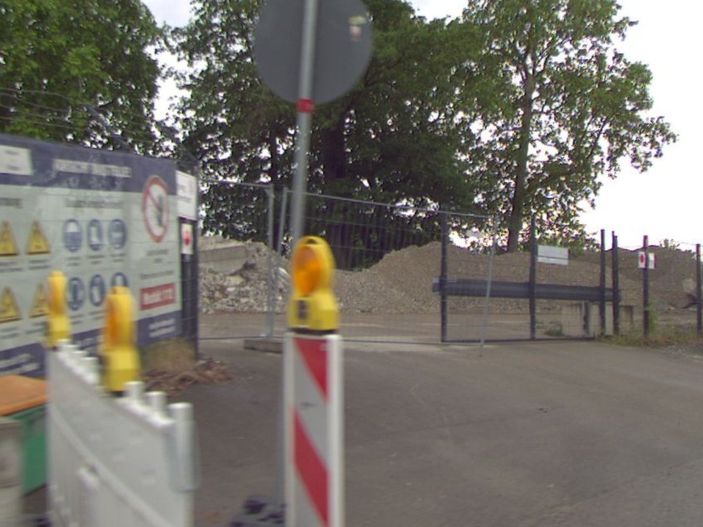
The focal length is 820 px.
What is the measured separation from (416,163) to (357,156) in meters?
3.99

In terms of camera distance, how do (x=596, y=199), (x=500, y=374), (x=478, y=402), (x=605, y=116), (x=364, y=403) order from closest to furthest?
1. (x=364, y=403)
2. (x=478, y=402)
3. (x=500, y=374)
4. (x=605, y=116)
5. (x=596, y=199)

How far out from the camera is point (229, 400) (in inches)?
292

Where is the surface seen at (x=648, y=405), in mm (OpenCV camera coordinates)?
(3371, 1558, 9539)

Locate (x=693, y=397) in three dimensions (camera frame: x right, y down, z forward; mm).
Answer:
(4169, 1590, 10280)

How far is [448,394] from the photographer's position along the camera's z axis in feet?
29.2

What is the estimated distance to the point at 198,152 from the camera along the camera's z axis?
49.1m

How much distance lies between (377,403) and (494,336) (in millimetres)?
6586

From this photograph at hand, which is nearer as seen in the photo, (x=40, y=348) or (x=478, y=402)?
(x=40, y=348)

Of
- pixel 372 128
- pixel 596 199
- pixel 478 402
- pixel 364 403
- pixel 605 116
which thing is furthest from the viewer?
pixel 596 199

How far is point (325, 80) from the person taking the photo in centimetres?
399

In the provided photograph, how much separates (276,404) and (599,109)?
41.4 meters

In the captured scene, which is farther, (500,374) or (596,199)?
(596,199)

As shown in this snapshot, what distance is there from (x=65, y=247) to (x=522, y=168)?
1676 inches

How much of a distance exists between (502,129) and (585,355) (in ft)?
112

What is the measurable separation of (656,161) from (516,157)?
25.8 ft

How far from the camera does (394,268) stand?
33.2 metres

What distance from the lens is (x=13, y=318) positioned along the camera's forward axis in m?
5.74

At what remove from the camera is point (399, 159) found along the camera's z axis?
4520cm

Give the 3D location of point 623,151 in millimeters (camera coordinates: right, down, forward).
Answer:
(14769, -5898, 45830)

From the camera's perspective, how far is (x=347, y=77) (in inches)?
157

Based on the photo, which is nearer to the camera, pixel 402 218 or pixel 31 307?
pixel 31 307

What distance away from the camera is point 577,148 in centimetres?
4772
